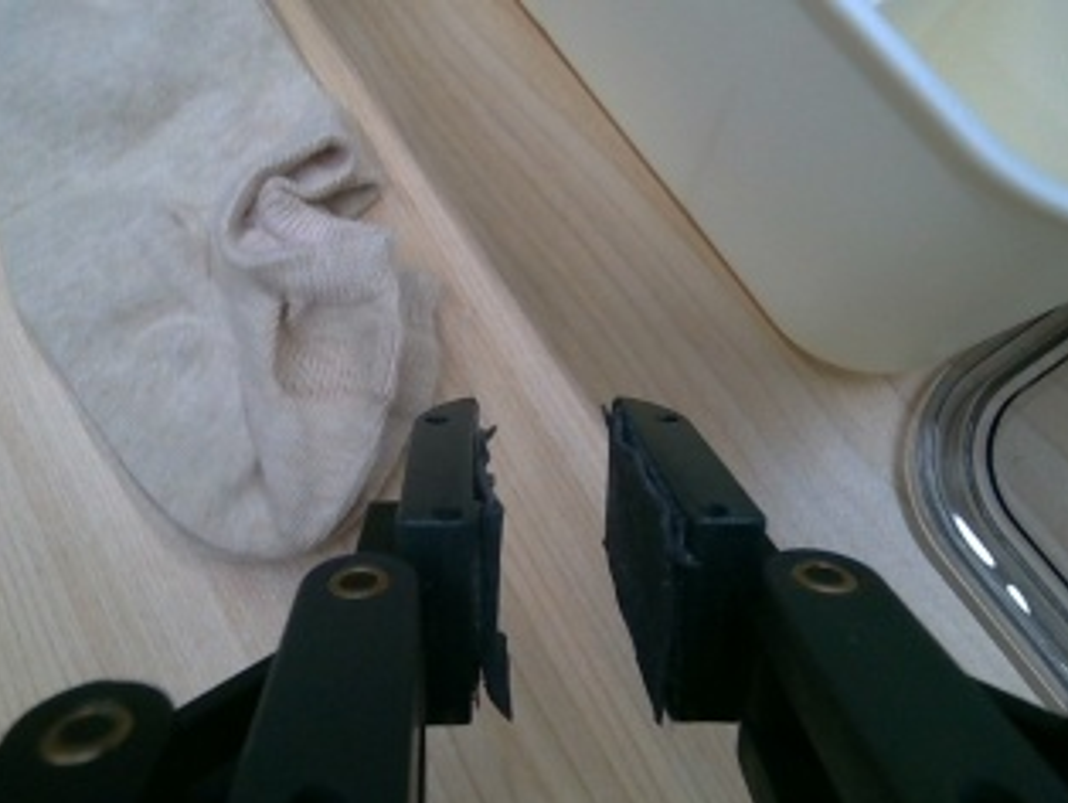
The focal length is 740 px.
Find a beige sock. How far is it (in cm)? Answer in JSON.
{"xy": [229, 318], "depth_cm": 16.8}
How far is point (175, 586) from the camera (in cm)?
15.4
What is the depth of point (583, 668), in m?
0.147
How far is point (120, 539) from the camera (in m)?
0.157
